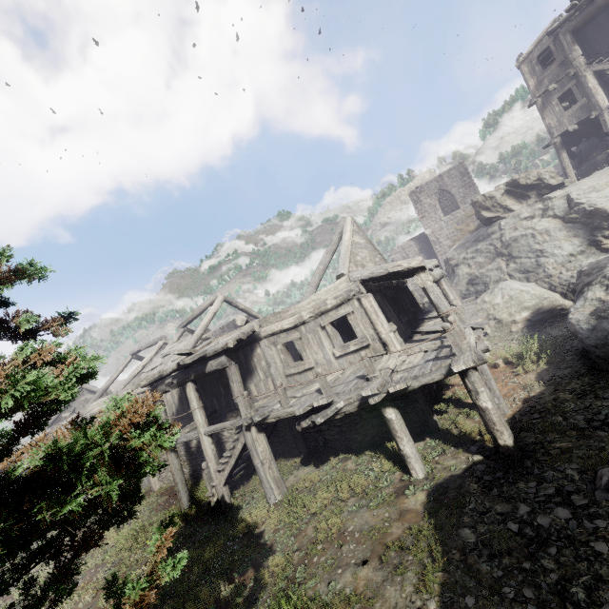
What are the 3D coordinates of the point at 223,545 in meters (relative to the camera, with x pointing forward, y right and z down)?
(8.88, -2.37, 7.03)

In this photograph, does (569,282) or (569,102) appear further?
(569,102)

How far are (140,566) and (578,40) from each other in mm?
32997

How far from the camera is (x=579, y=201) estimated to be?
45.3 ft

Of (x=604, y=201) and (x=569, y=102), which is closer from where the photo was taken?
(x=604, y=201)

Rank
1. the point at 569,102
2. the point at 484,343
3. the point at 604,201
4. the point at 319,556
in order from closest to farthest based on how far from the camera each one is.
the point at 319,556, the point at 484,343, the point at 604,201, the point at 569,102

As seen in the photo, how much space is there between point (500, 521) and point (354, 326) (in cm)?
624

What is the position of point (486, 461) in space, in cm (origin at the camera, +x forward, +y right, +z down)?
(711, 425, 365)

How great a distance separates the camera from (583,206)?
13.6m

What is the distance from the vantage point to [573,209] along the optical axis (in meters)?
14.1

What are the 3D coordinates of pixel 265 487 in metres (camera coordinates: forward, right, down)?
(9.93, -1.29, 5.97)

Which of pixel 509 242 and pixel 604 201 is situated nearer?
pixel 604 201

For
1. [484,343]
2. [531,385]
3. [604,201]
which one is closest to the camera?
[484,343]

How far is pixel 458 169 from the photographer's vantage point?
101 feet

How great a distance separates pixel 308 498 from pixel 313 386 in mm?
3243

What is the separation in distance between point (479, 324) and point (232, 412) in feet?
34.2

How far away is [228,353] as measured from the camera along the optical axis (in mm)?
10930

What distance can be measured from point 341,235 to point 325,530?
1144 cm

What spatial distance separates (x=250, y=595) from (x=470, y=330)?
8339 millimetres

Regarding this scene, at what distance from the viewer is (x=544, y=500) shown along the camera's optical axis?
5395mm

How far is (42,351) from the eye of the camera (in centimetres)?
272

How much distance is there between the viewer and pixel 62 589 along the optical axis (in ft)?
9.84

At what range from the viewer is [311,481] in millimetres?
9930
